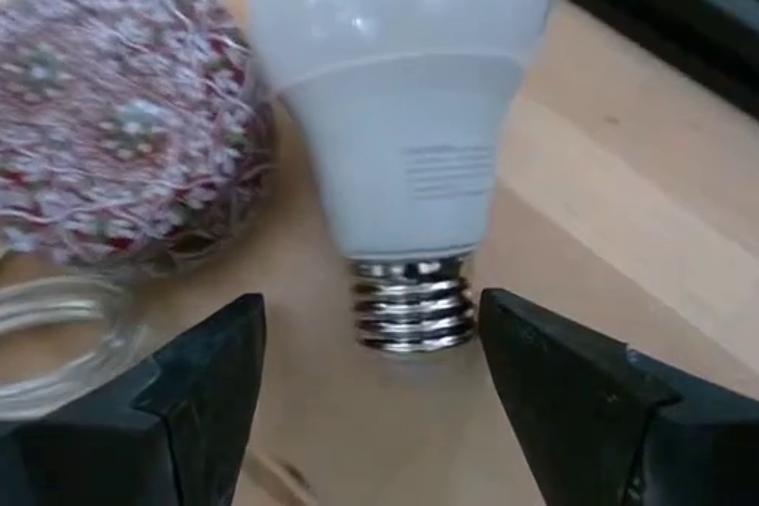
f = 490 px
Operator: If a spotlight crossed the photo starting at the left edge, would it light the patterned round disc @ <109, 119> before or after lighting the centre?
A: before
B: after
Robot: A
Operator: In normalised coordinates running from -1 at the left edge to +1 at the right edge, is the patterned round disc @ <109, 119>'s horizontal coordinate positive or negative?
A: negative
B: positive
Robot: A
